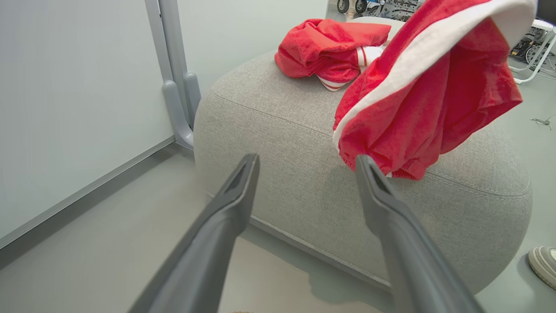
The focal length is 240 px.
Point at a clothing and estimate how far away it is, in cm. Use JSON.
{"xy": [327, 47], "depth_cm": 33.1}
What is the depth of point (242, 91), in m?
0.389
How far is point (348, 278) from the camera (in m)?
0.485
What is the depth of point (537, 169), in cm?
89.0
